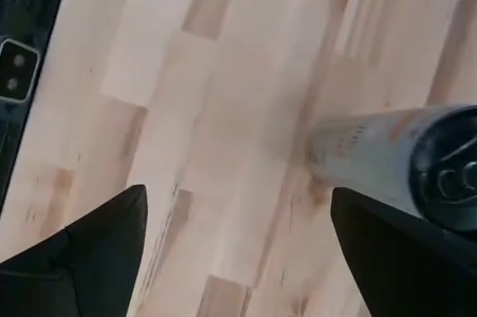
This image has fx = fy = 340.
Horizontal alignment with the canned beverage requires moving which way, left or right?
right
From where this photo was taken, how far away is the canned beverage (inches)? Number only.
5.3
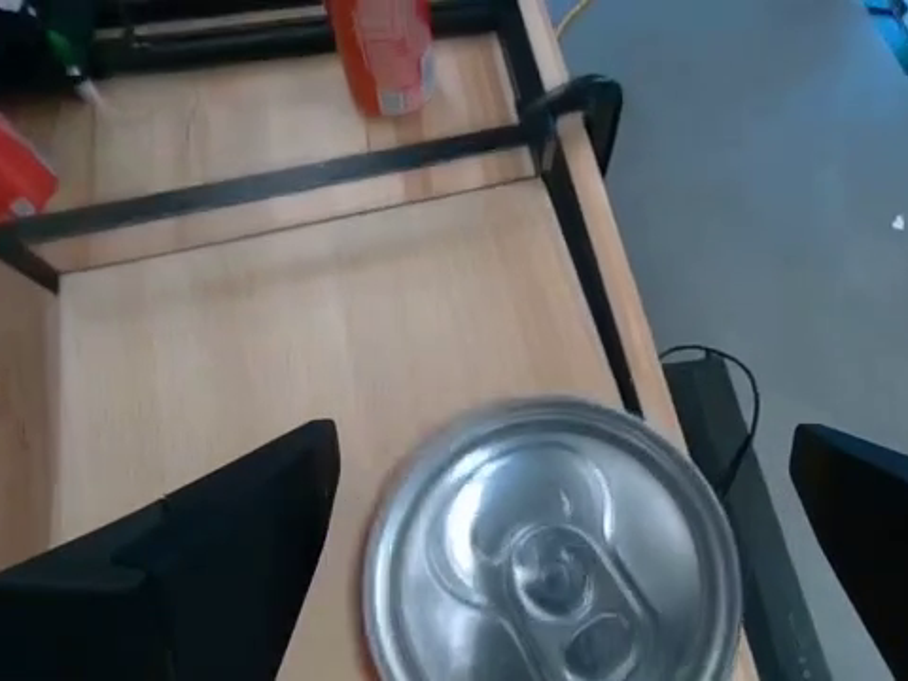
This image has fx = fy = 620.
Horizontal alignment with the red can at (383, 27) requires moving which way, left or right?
left
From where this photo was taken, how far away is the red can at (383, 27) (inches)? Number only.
14.9
